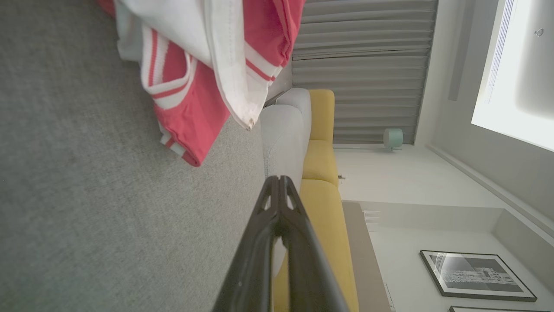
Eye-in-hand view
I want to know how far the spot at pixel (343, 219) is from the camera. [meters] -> 1.356 meters
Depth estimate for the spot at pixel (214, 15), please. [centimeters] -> 10.6 centimeters
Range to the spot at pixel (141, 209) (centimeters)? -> 12.8 centimeters
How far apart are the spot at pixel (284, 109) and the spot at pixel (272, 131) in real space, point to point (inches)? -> 23.0 inches
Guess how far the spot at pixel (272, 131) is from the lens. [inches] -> 33.0 inches
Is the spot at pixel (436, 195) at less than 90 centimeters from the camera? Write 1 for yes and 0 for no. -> 0
